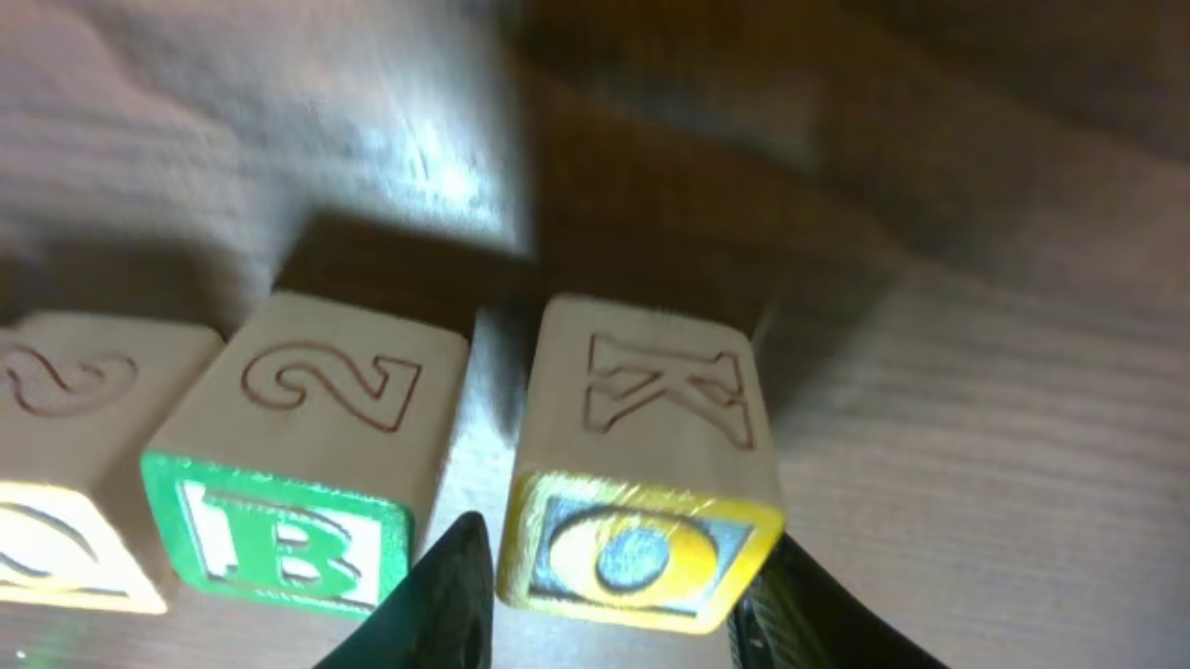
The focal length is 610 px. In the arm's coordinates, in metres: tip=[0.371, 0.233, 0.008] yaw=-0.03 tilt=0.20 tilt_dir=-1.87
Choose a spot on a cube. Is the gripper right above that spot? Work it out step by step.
Cube: pixel (646, 519)
Spot straight below the gripper: (593, 471)
Gap right in the picture: about 0.007 m
Gap up in the picture: about 0.028 m, ignoring height (the point only appears below the landing spot because of the viewpoint)
Picture right, in the arm's axes = (cos(yaw), sin(yaw)) = (cos(-0.03), sin(-0.03)) = (1.000, -0.030)
Picture up, in the arm's axes = (-sin(yaw), cos(yaw)) = (0.030, 1.000)
Move = gap right * picture right + gap up * picture up = 0.007 * (1.000, -0.030) + 0.028 * (0.030, 1.000) = (0.008, 0.028) m
Goal = tip + move = (0.371, 0.233) + (0.008, 0.028) = (0.379, 0.261) m
Distance to move = sqrt(0.008^2 + 0.028^2) = 0.029 m
Lined up (within 0.02 m)? 0.029 >= 0.02, so no
